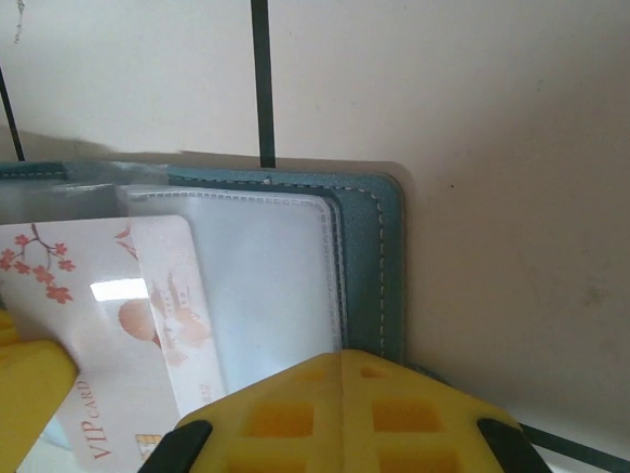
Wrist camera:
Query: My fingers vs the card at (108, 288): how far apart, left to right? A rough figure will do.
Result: Left 6 cm.
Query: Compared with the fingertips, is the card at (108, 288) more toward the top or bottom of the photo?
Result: Top.
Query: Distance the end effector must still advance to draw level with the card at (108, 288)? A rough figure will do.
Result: 2 cm.
